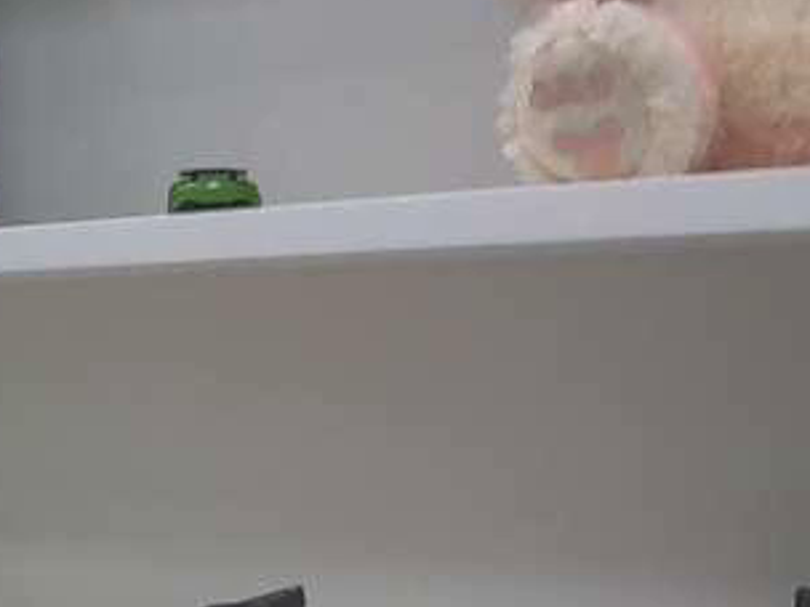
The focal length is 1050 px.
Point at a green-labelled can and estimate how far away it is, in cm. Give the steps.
Location: (214, 187)
Opposite edges: (168, 192), (255, 186)
Size in pixels = √((255 − 168)² + (192 − 186)²) = 87 px
Actual size ≈ 3.6 cm
Depth = focal length × actual size / size in pixels = 1050 × 3.6 / 87 = 43.4 cm
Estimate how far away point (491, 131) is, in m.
0.59
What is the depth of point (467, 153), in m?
0.60
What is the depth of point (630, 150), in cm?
34.8
